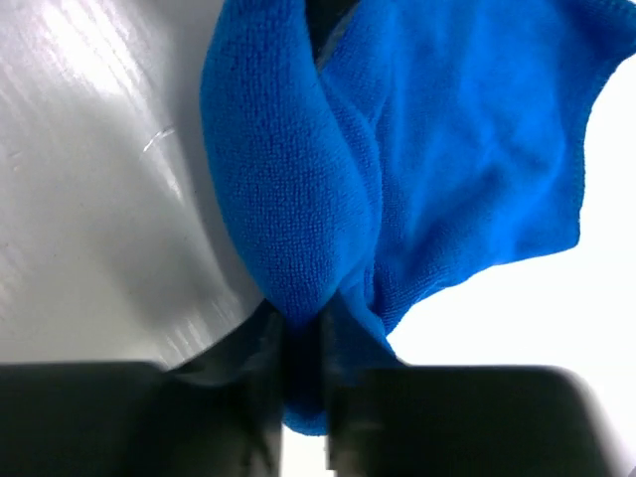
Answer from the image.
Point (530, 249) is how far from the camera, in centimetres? 21.7 centimetres.
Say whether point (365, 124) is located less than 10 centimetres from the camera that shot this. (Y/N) N.
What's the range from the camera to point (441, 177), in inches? 7.1 inches.
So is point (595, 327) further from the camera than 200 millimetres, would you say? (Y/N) Y.
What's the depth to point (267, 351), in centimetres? 8.5 centimetres.
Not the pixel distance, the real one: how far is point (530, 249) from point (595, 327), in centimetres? 21.1 centimetres.
